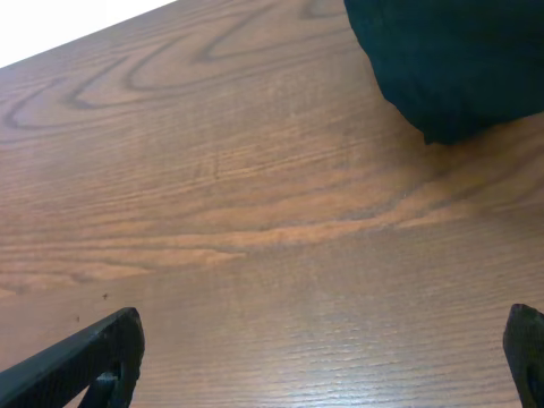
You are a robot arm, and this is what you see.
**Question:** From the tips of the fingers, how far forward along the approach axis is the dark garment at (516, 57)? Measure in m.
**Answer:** ~0.232 m

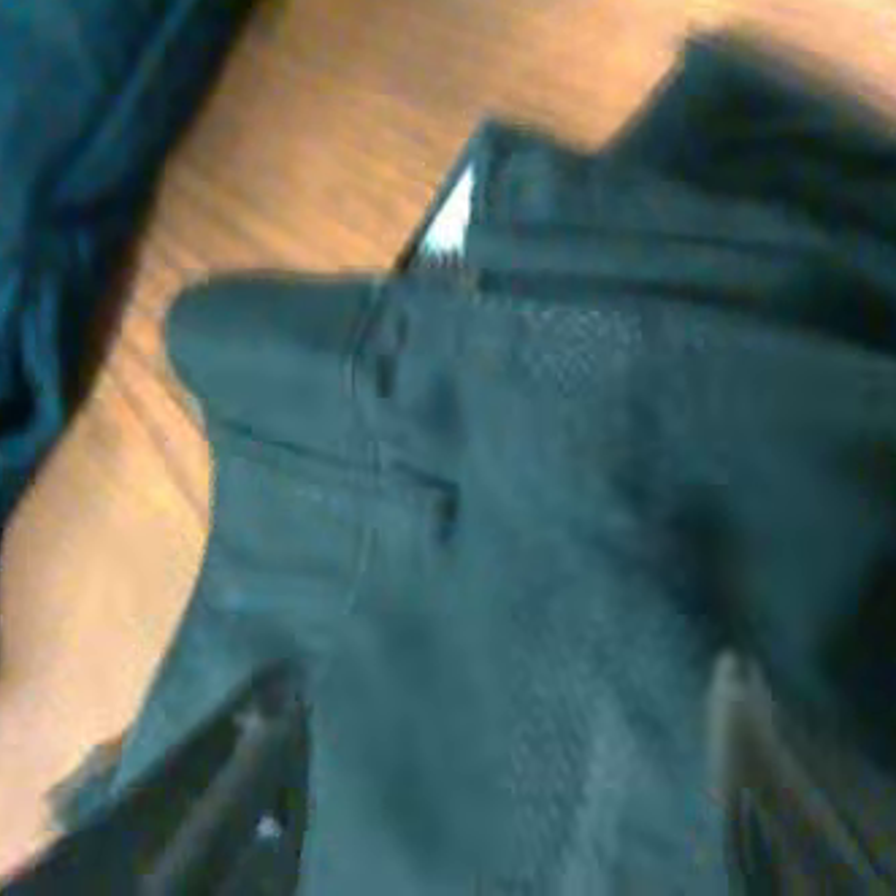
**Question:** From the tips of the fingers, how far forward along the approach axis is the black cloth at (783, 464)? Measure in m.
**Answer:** ~0.069 m

